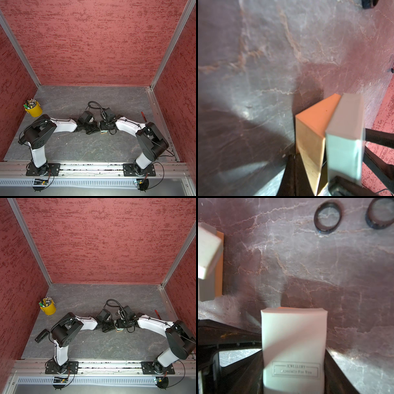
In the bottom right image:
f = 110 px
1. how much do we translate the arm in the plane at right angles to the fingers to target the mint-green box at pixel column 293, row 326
right by 0.1 centimeters and up by 3.2 centimeters
